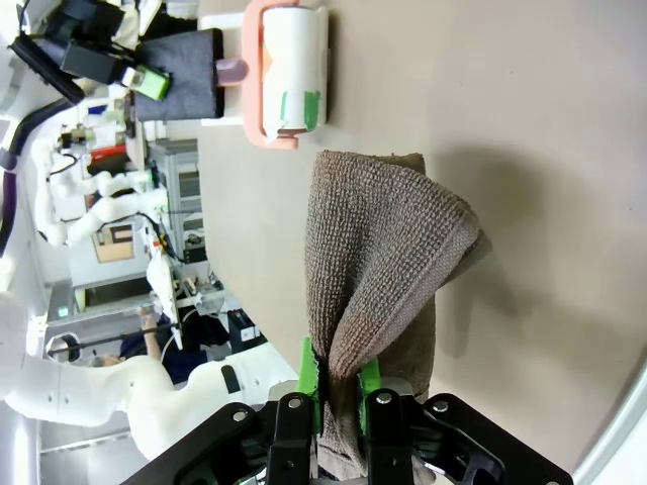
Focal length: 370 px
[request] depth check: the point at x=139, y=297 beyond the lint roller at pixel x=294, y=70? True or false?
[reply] True.
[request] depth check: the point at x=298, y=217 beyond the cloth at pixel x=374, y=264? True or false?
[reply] True.
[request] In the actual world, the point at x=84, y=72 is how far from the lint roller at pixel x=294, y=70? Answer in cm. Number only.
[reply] 19.4
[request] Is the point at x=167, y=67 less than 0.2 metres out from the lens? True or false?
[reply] False.
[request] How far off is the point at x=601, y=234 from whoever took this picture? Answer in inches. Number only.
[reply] 5.7
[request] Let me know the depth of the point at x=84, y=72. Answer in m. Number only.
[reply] 0.257
